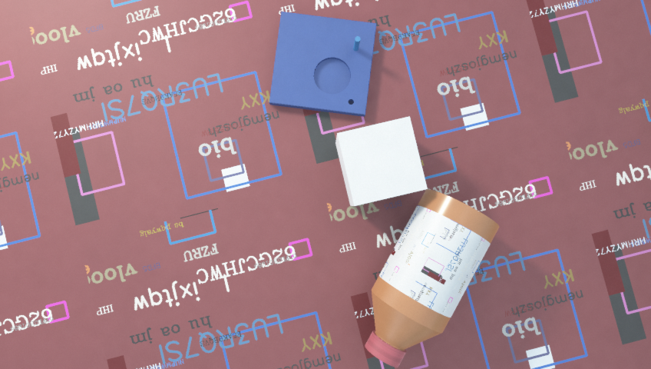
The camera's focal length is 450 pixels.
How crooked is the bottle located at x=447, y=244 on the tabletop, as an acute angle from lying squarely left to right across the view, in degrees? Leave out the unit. 61
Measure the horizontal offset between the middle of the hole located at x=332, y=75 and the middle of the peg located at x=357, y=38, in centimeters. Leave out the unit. 3.1
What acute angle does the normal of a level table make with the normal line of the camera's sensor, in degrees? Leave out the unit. 2
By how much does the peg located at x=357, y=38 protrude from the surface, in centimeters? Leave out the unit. 2.3
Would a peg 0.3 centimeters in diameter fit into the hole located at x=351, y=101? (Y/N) Y
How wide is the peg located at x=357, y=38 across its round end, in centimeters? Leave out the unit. 0.4
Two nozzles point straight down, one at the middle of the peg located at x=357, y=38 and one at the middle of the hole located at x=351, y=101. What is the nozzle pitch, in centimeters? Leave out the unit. 4.6
